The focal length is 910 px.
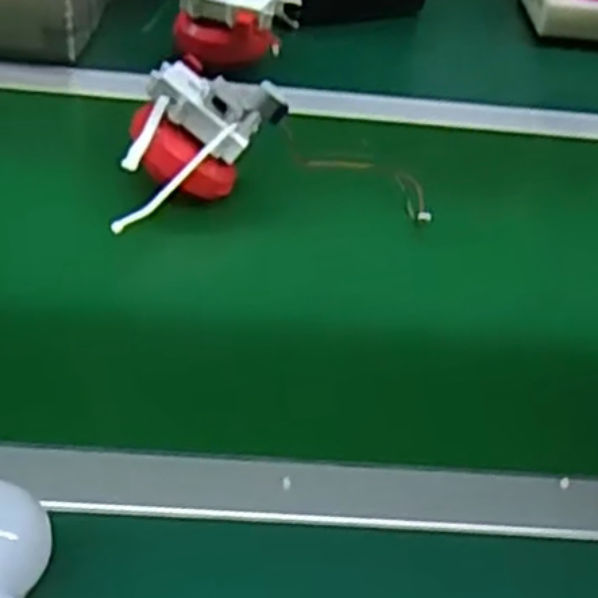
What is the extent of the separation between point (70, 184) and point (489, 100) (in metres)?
0.452

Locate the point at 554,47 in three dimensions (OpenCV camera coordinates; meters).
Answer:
(0.274, -0.270, 1.000)

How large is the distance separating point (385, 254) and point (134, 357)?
29.8 centimetres

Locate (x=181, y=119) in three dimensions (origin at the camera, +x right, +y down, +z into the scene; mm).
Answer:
(-86, -131, 668)

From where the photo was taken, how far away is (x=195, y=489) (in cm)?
52.1

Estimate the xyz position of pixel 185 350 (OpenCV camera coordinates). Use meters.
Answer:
(-0.126, 0.057, 0.995)

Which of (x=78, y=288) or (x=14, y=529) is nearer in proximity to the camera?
(x=14, y=529)

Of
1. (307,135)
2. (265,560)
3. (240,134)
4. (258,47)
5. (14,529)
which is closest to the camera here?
(14,529)

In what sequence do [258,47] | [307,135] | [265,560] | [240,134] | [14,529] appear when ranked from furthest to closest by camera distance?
1. [307,135]
2. [258,47]
3. [240,134]
4. [265,560]
5. [14,529]

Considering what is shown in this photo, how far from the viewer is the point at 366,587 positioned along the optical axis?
1.698ft

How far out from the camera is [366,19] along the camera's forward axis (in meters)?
1.001

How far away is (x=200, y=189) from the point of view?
70.3 centimetres

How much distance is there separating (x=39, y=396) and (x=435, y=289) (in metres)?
0.458

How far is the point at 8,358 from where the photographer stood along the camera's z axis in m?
0.973

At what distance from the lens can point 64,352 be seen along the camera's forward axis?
98.7cm

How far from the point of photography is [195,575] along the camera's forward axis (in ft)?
1.622

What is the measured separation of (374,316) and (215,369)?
188 millimetres

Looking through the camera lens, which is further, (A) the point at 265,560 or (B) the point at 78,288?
(B) the point at 78,288

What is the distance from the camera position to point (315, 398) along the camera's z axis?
102.0 centimetres

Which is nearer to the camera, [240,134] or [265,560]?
[265,560]

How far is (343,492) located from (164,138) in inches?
11.54

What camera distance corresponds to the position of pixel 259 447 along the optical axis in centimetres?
101.7

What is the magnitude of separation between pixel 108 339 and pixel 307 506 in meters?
0.513
